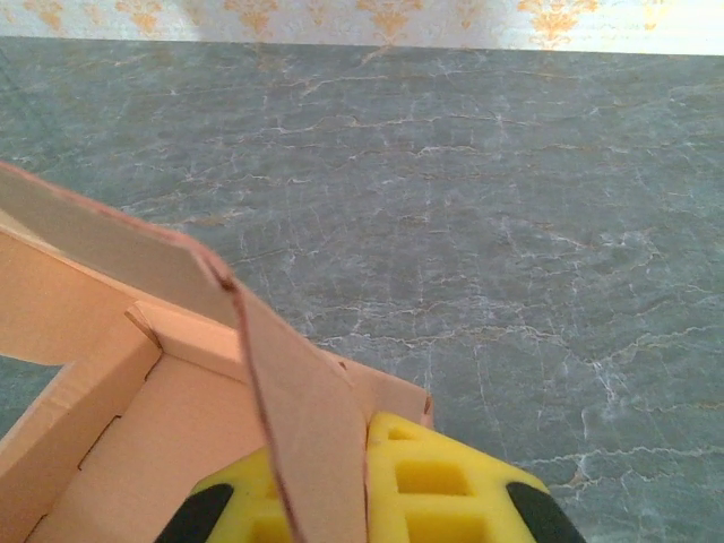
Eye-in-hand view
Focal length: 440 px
<question>does the paper box near (147, 430) sit closer to the lens than the point at (258, 166) does</question>
<answer>yep</answer>
<question>Could you work out the distance between the point at (258, 166) and the paper box near (147, 430)? Measure in inches. Round it. Digits only.</question>
<answer>8</answer>
<question>Need depth of the point at (224, 448) from the camera. Measure in inches. Round it. Digits only.</question>
<answer>8</answer>
